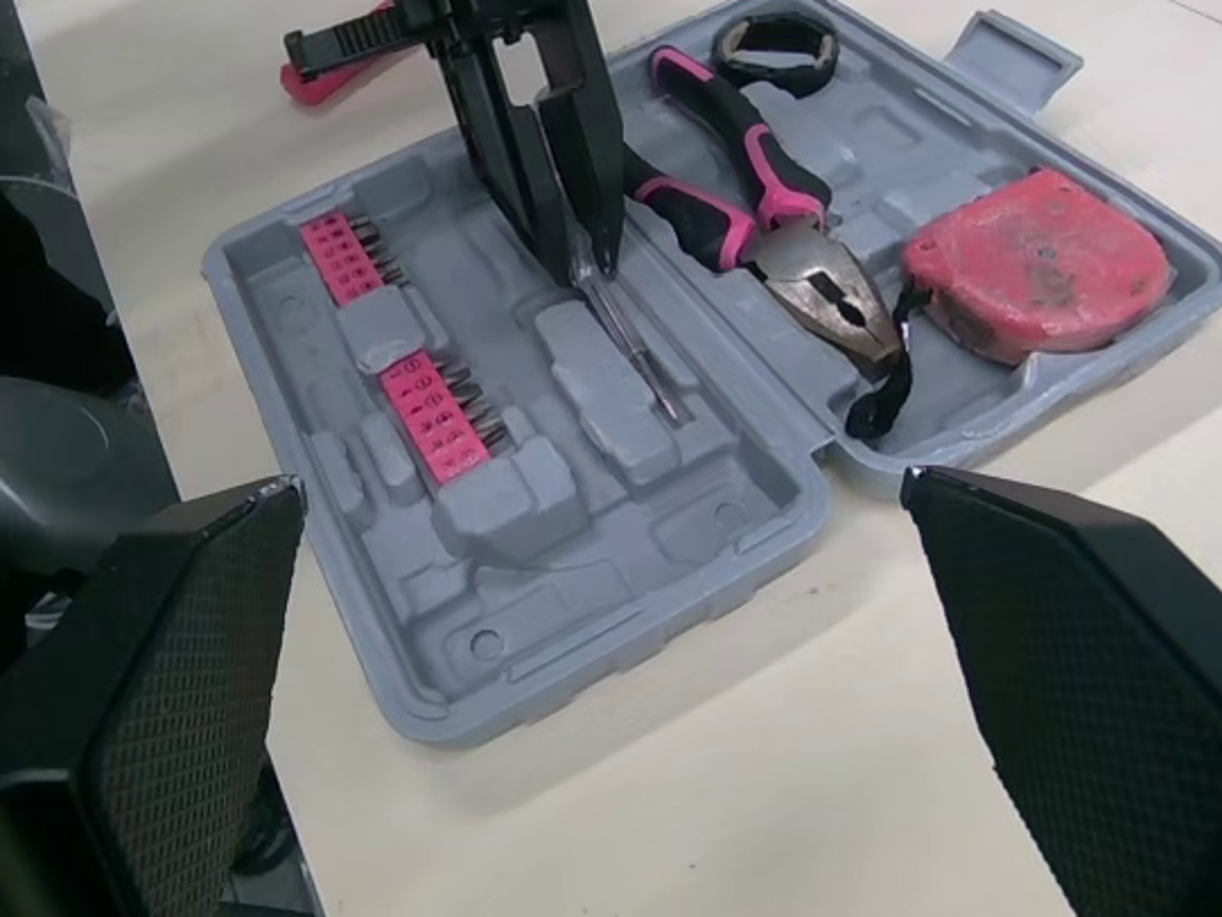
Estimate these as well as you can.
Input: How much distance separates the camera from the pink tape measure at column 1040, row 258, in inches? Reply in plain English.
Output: The pink tape measure at column 1040, row 258 has a depth from the camera of 9.3 inches.
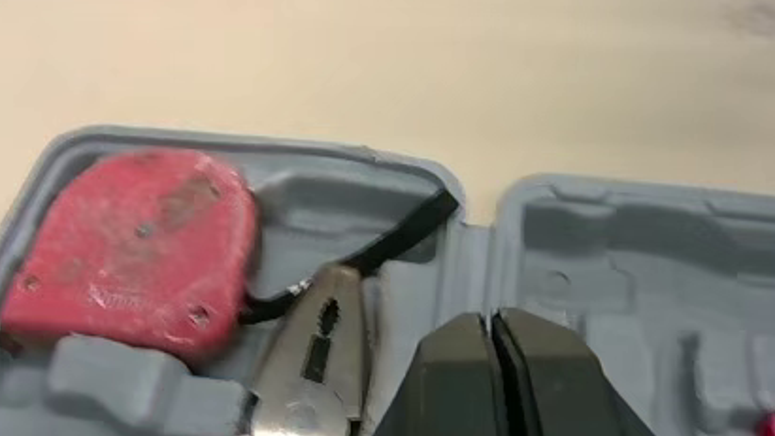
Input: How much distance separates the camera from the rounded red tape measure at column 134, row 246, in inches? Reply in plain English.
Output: The rounded red tape measure at column 134, row 246 has a depth from the camera of 7.4 inches.
